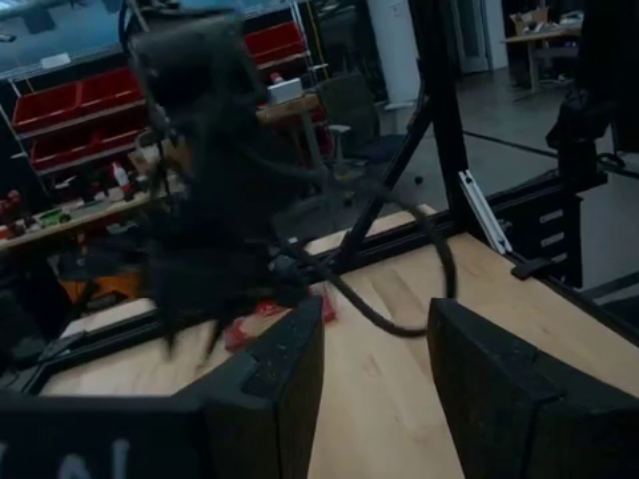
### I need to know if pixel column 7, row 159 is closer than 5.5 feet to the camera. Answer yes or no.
No.

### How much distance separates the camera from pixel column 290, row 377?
0.2 feet.

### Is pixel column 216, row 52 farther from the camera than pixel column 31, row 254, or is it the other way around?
Pixel column 31, row 254.

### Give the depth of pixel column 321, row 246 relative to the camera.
2.7 feet.

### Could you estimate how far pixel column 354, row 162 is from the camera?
11.4 feet.

